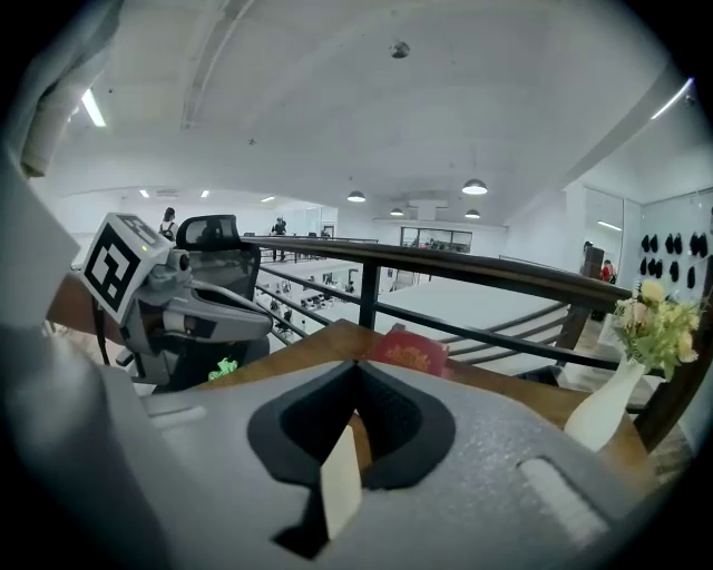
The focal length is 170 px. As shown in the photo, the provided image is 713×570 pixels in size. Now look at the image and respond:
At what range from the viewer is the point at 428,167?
357.8cm

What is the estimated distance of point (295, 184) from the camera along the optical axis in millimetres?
4239

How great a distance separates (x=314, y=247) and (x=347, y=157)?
3985mm

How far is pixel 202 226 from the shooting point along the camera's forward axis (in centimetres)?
65.7

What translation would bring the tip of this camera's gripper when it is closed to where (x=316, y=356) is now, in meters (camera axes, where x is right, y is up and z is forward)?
(-0.095, -0.147, 0.311)

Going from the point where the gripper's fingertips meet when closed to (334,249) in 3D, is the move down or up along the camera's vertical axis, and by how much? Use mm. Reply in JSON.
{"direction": "up", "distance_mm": 180}

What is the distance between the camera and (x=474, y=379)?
329 millimetres

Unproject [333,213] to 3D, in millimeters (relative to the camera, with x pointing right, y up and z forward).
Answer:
(-748, 2306, 5493)

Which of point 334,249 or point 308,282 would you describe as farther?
point 308,282

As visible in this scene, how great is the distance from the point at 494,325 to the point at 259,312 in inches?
78.58

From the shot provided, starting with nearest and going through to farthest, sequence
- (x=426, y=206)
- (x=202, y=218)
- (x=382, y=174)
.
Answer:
1. (x=202, y=218)
2. (x=382, y=174)
3. (x=426, y=206)

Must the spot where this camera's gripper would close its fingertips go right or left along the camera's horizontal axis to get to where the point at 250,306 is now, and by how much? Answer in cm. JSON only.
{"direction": "left", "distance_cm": 11.0}

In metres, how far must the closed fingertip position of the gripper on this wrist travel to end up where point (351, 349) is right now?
0.378

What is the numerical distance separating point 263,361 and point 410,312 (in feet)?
1.573

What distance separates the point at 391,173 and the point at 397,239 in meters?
2.558

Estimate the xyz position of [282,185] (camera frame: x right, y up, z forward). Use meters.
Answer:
(-2.040, 2.667, 4.134)

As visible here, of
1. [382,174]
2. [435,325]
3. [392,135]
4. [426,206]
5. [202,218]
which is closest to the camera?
[435,325]

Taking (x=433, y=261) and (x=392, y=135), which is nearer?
(x=433, y=261)

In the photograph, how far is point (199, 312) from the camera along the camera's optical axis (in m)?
0.113

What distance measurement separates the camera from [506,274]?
0.350 meters

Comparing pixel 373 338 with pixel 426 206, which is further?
pixel 426 206

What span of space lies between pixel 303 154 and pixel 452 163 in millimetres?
3489

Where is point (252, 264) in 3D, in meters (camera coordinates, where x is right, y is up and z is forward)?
(-0.497, 0.079, 0.738)

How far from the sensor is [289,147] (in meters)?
3.006

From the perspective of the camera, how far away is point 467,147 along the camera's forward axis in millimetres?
2534

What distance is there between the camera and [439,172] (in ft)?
11.934

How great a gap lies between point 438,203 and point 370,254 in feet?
18.379
